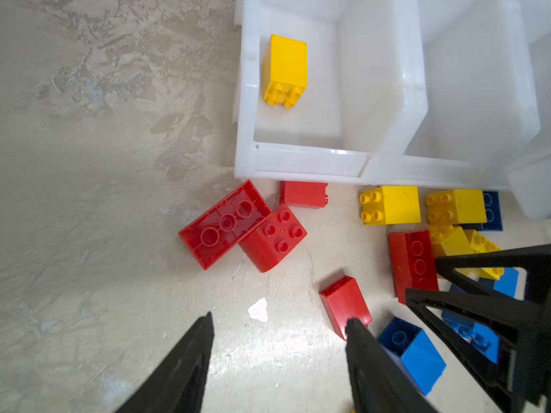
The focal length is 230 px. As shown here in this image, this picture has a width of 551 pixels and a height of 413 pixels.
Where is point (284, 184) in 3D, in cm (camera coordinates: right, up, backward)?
(0.8, 1.8, -19.8)

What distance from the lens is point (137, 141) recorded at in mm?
185

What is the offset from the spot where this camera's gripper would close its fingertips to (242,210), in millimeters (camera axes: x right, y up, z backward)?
(-29, 45, -84)

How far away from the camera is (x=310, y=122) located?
219mm

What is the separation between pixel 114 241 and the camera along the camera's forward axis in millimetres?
174

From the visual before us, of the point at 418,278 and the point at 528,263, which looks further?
the point at 418,278

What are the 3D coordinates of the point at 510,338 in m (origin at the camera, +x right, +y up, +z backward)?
(0.137, -0.072, -0.131)

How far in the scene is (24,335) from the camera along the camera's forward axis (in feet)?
0.514

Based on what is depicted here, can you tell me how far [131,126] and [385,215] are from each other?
0.220 meters

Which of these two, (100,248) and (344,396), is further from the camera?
(344,396)

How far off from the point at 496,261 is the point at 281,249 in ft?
0.554

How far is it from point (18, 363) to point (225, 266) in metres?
0.137

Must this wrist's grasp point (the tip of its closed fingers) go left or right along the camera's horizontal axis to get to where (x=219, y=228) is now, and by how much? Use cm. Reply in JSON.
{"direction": "left", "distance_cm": 4.5}

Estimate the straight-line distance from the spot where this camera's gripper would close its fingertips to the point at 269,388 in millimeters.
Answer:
127

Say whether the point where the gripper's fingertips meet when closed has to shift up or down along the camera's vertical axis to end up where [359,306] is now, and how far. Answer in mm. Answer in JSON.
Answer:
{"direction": "down", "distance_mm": 32}

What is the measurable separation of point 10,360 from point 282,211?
19.7 centimetres

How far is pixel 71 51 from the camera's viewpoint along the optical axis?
0.181 m

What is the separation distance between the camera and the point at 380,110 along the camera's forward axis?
175 mm

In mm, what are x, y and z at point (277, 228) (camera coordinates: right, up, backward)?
(2, -17, -185)

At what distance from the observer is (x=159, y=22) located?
19.9 cm

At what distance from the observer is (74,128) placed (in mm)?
176

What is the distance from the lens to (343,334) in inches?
7.60

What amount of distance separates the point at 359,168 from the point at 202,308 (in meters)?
0.162

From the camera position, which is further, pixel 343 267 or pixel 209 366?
pixel 343 267
